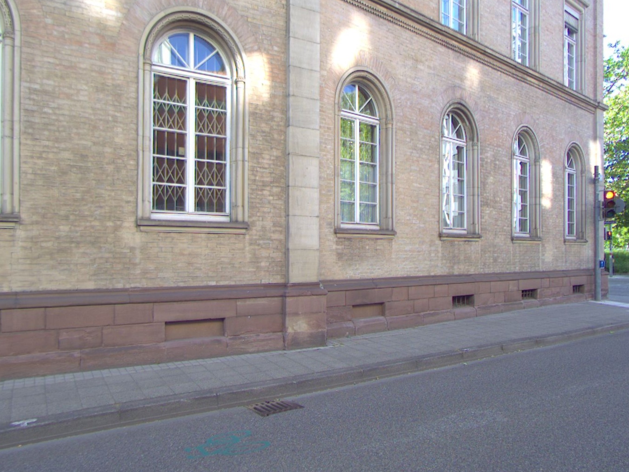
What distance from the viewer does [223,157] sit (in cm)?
669

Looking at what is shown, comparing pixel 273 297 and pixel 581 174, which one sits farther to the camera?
pixel 581 174

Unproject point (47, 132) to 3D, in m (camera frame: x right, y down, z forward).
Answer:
(-3.18, -1.18, 5.29)

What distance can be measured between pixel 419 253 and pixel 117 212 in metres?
5.97

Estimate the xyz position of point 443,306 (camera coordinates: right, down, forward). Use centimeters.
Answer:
(270, 142, 974)

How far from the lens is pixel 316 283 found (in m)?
7.42

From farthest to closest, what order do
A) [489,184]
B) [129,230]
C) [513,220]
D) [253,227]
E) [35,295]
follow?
[513,220] > [489,184] > [253,227] > [129,230] > [35,295]

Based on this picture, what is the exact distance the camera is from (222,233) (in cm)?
642

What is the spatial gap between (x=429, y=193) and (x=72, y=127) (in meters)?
6.82

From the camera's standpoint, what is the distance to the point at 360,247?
27.3 feet

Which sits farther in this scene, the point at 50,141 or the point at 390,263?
the point at 390,263

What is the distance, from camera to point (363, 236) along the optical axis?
8398 mm

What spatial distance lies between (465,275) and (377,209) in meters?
2.97

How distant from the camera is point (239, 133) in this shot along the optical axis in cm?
663

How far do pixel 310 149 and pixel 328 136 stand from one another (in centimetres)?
85

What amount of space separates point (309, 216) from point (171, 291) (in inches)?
91.4

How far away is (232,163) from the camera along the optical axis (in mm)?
6618

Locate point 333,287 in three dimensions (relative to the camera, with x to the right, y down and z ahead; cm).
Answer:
(30, 84, 773)

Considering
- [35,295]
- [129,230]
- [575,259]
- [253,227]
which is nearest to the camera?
[35,295]

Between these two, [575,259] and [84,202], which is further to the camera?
[575,259]

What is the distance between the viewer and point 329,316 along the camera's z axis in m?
7.69

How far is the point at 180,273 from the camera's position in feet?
20.1

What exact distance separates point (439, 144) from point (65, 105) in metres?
7.45
